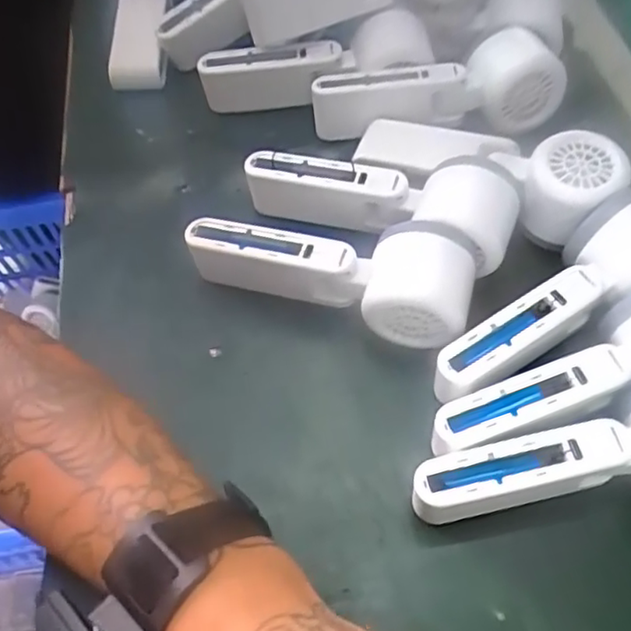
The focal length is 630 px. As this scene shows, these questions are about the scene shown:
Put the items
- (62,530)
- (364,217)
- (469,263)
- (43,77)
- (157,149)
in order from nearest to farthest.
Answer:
1. (62,530)
2. (469,263)
3. (364,217)
4. (157,149)
5. (43,77)

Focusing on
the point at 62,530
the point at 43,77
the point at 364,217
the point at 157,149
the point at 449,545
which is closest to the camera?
the point at 62,530

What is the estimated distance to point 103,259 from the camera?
0.425 meters

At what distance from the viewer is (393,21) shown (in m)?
0.427

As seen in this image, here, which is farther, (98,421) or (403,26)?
(403,26)

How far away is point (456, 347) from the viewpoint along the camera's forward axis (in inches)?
12.86

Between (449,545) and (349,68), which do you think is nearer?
(449,545)

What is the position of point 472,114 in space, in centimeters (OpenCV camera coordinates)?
(10.7, -13.8, 42.9)

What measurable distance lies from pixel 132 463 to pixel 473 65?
331mm

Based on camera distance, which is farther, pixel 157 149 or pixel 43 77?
pixel 43 77

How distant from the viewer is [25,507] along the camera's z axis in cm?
26.8

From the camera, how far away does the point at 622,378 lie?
308 mm

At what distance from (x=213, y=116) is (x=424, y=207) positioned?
7.34 inches

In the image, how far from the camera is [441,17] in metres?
0.432

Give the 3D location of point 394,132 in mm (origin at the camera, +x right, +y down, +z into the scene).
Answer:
(52, -121, 415)

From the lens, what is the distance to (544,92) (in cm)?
41.9

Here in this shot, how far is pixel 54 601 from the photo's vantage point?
258 millimetres

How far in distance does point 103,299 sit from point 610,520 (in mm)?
327

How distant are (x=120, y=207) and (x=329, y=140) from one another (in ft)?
0.503

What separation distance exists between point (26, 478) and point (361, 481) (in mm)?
160

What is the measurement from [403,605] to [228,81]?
35.3 centimetres

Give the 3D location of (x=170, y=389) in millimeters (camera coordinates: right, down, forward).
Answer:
(-86, 44, 370)

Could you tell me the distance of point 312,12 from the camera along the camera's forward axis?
440 mm
